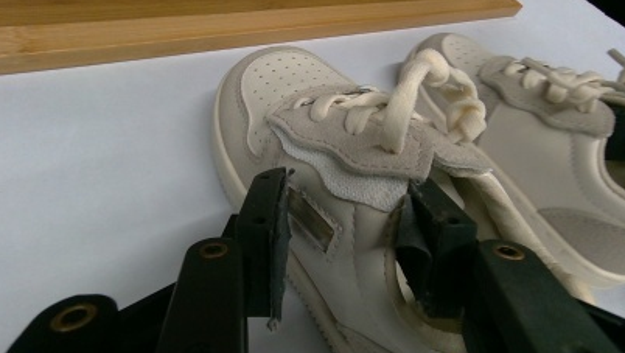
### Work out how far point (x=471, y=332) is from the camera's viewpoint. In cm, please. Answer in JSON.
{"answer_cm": 6.9}

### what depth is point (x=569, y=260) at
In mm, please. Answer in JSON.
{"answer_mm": 128}

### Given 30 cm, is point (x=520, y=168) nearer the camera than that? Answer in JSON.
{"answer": true}

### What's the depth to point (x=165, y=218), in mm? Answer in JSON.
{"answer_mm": 135}

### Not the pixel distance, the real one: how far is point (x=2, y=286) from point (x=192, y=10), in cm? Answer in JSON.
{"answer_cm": 16.5}

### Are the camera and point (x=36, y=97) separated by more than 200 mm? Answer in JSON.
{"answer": false}

